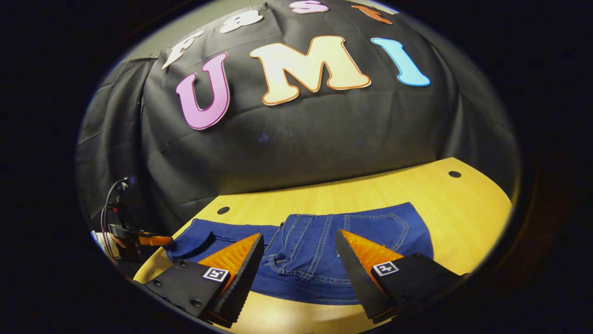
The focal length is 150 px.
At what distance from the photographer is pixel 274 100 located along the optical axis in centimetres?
40.2

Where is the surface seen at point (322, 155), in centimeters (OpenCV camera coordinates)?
(8.1, -5.5, 46.2)

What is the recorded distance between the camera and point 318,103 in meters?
0.396

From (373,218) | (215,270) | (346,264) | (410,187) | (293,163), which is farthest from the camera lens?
(293,163)

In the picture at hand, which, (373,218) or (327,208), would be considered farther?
(327,208)

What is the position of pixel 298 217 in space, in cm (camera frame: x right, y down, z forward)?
(0.3, 11.3, 30.1)

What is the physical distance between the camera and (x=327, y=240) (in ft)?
0.732

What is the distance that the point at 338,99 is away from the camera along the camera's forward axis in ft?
1.257

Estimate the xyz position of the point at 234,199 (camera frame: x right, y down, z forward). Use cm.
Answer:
(-25.3, 13.3, 54.5)

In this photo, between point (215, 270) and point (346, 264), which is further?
point (346, 264)

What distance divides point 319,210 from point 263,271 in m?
0.231

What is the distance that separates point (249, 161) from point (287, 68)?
38.1cm

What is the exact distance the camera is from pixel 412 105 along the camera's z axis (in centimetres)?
34.1

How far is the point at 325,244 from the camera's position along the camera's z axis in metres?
0.216

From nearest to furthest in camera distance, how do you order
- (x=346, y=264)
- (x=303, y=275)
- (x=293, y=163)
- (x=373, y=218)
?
1. (x=346, y=264)
2. (x=303, y=275)
3. (x=373, y=218)
4. (x=293, y=163)

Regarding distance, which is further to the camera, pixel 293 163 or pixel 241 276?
pixel 293 163

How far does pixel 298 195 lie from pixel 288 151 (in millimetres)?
167

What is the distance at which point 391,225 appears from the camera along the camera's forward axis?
210 mm

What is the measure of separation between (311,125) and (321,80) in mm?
172

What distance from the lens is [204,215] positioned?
459mm

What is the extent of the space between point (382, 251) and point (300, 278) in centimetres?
15.0

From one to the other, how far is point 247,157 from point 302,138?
8.17 inches

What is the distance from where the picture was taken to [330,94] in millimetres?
381
